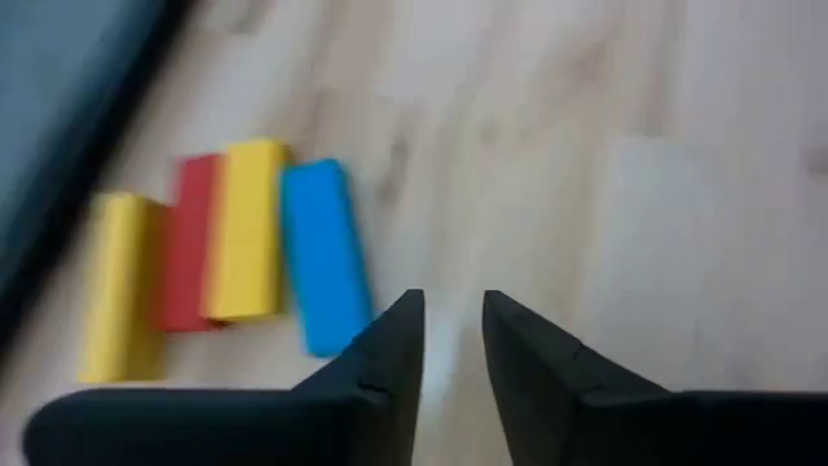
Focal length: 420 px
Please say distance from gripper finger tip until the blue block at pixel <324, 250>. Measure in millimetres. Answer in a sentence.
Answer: The blue block at pixel <324, 250> sits 62 mm from the gripper's fingertips.
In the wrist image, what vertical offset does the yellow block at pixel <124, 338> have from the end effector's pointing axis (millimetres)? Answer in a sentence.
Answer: On the wrist cam picture, the yellow block at pixel <124, 338> is away from where the fingers aim, vertically, by 32 mm down.
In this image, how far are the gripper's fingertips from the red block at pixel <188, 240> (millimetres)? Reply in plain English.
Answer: Straight-line range from the fingertips to the red block at pixel <188, 240>: 112 mm.
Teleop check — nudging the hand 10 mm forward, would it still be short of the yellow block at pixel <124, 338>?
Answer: yes
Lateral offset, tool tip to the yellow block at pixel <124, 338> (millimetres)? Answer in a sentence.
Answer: The horizontal offset in the image from the tool tip to the yellow block at pixel <124, 338> is 118 mm to the left.
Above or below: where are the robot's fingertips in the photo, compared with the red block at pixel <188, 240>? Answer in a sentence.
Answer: The robot's fingertips appear below the red block at pixel <188, 240> in the photo.
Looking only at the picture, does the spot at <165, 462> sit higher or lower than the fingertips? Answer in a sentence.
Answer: The spot at <165, 462> is lower in the picture.
